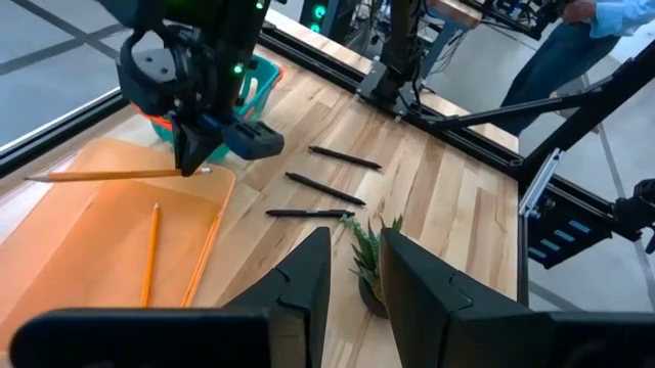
### For the fingers to point straight at the orange pencil @ (194,282), how much horizontal and vertical travel is needed? I need it in metres.
left: 0.179 m and down: 0.198 m

### How far forward, along the gripper's axis, is the orange pencil @ (194,282) from the tips of the jaws? I need it in metres.
roughly 0.249 m

